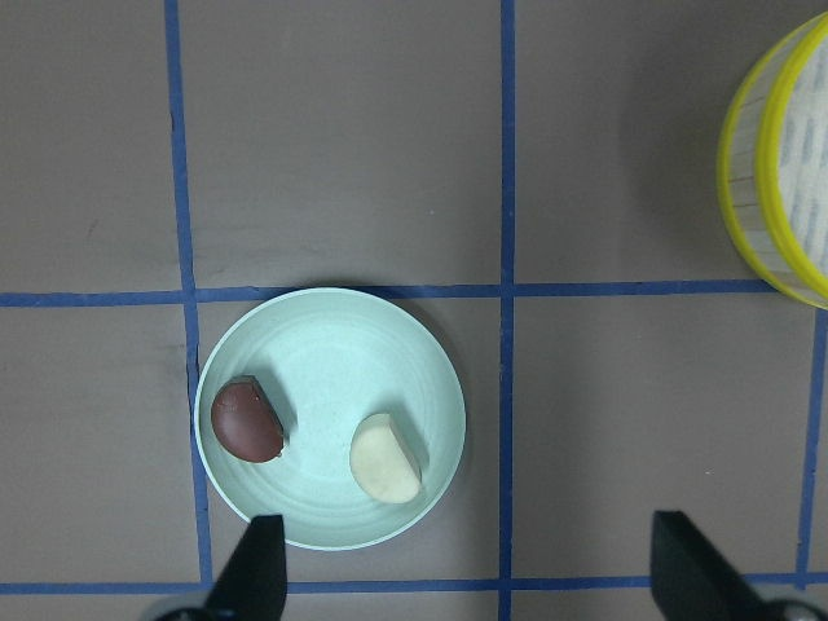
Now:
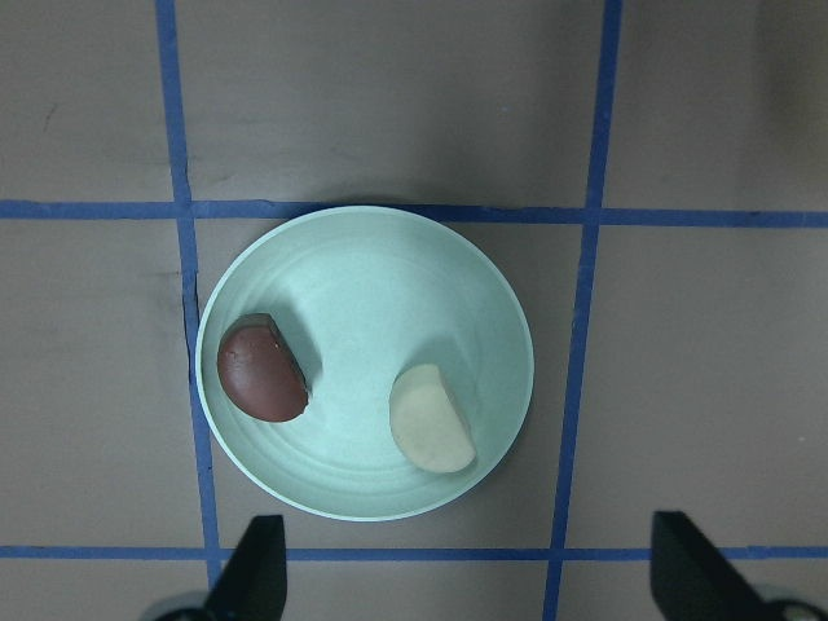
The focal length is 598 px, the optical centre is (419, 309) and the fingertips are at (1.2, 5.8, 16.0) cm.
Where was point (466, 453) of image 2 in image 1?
[412, 484]
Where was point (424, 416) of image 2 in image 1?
[375, 454]
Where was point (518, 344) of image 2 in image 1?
[452, 395]
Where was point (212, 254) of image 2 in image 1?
[210, 329]
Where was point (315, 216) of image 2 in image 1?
[288, 297]
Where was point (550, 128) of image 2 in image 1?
[468, 224]
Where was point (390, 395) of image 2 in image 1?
[351, 440]
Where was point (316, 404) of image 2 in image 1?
[292, 450]
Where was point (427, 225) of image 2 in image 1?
[373, 301]
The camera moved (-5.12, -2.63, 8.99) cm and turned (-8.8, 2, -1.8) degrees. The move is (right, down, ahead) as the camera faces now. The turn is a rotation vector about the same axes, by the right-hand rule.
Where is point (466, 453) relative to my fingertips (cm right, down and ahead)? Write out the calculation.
Same point in image 1: (412, 484)
Lens distortion: small
Corrected for the turn = (412, 484) rotated by (8.8, -2, 1.8) degrees = (388, 387)
Parallax in x = 388 - 466 = -78 px
Pixels from centre = 388 - 419 = -31 px
Depth = (focal length * move right - pixels from centre * move ahead) / parallax = (598 * (-5.12) - (-31) * 8.99) / (-78) = (-3061.76 - (-278.69)) / (-78) = -2783.07 / (-78) = 35.7 cm
Right of the camera = (x - centre x) * depth / focal length = (466 - 419) * 35.7 / 598 = 2.8 cm
Down from the camera = (y - centre y) * depth / focal length = (453 - 309) * 35.7 / 598 = 8.6 cm
From the fingertips = (right, down, depth) - fingertips = (2.8, 8.6, 35.7) - (1.2, 5.8, 16.0) = (1.6, 2.8, 19.7) cm
If I closed now, would that point be between the fingertips? no
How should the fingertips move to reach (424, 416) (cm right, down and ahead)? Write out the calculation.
Same point in image 1: (375, 454)
Lens distortion: small
Corrected for the turn = (375, 454) rotated by (8.8, -2, 1.8) degrees = (352, 358)
Parallax in x = 352 - 424 = -72 px
Pixels from centre = 352 - 419 = -67 px
Depth = (focal length * move right - pixels from centre * move ahead) / parallax = (598 * (-5.12) - (-67) * 8.99) / (-72) = (-3061.76 - (-602.33)) / (-72) = -2459.43 / (-72) = 34.2 cm
Right of the camera = (x - centre x) * depth / focal length = (424 - 419) * 34.2 / 598 = 0.3 cm
Down from the camera = (y - centre y) * depth / focal length = (416 - 309) * 34.2 / 598 = 6.1 cm
From the fingertips = (right, down, depth) - fingertips = (0.3, 6.1, 34.2) - (1.2, 5.8, 16.0) = (-0.9, 0.3, 18.2) cm
If I closed now, would that point be between the fingertips? no
